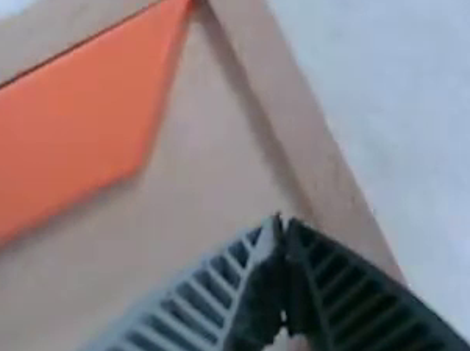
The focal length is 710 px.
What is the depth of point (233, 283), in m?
0.11
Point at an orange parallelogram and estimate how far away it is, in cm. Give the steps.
Position in the image: (67, 130)
Endpoints: (18, 80), (82, 197)
Span in the image = √((82 - 18)² + (197 - 80)²) = 133 px
True span ≈ 2.3 cm
Distance = focal length · true span / span in the image = 710 · 2.3 / 133 = 12.3 cm
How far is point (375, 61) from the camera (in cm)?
12.8
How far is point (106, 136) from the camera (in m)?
0.12
